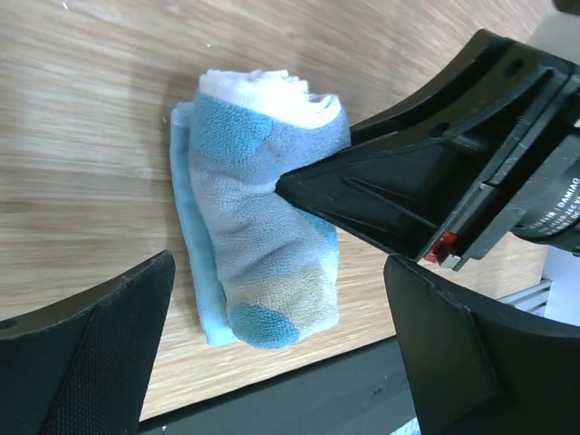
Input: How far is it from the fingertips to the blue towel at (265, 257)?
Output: 1.4 cm
